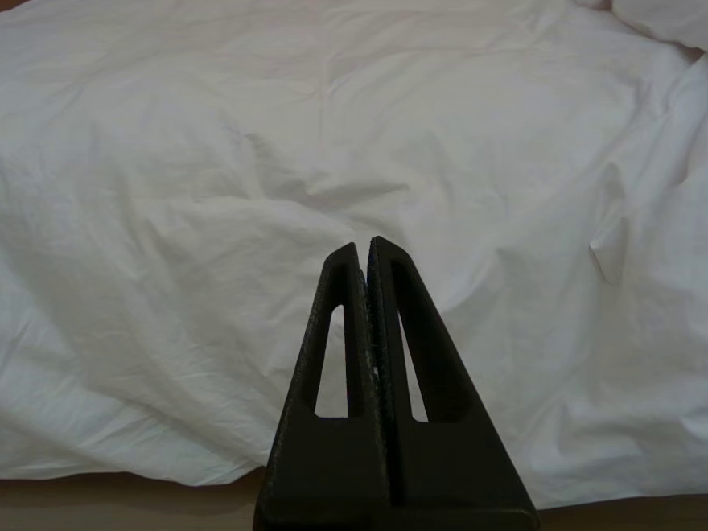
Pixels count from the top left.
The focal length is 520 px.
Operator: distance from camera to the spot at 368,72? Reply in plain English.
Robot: In this image, the depth of the spot at 368,72 is roughly 59.9 cm.
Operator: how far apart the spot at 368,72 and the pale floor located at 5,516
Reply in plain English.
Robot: Taking depth into account, the spot at 368,72 and the pale floor located at 5,516 are 81.9 cm apart.
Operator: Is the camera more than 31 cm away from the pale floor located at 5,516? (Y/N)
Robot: Y
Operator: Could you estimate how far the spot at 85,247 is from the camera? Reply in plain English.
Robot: Measured from the camera, the spot at 85,247 is 50.0 cm away.
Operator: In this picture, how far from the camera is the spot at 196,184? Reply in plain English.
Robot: Looking through the camera, the spot at 196,184 is about 50.5 cm away.
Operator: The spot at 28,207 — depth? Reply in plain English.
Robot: From where the picture was taken, the spot at 28,207 is about 49.9 cm away.
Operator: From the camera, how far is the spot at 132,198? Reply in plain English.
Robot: From where the picture was taken, the spot at 132,198 is about 49.9 cm away.
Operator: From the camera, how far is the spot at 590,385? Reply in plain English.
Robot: In this image, the depth of the spot at 590,385 is roughly 48.9 cm.
